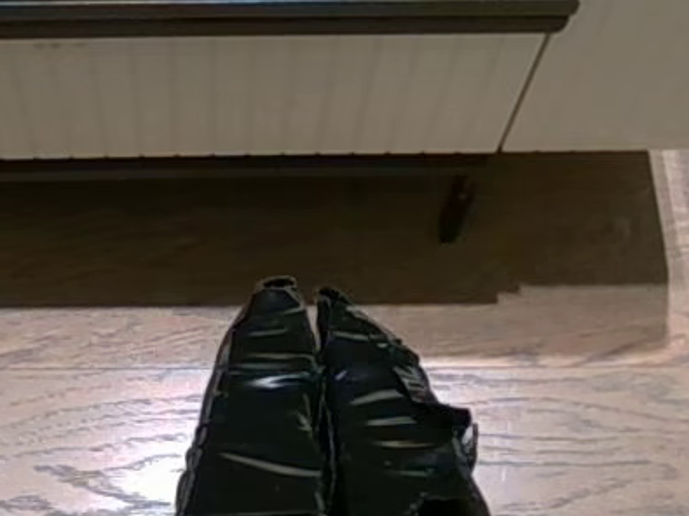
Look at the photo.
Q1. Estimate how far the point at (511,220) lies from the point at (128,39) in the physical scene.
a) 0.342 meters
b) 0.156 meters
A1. a) 0.342 meters

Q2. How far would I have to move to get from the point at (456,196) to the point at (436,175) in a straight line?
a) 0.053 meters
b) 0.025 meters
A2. a) 0.053 meters

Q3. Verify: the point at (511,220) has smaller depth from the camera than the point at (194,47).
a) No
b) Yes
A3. a) No

